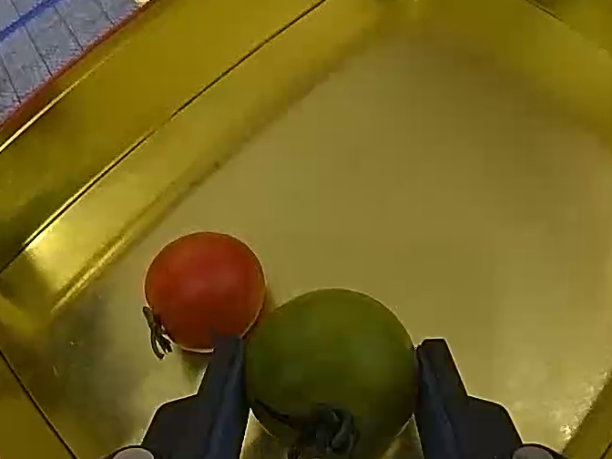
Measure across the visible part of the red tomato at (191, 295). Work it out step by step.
Actual span ≈ 3.1 cm
Opposite edges: (150, 317), (259, 261)
Span in pixels = √((259 - 150)² + (317 - 261)²) = 123 px
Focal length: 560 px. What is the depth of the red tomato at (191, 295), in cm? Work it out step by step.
Depth = focal length · actual span / span in pixels = 560 · 3.1 / 123 = 14.1 cm
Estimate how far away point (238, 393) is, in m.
0.10
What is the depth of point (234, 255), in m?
0.14
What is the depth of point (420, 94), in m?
0.19
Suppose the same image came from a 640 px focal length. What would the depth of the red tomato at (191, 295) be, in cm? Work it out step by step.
Depth = focal length · actual span / span in pixels = 640 · 3.1 / 123 = 16.1 cm
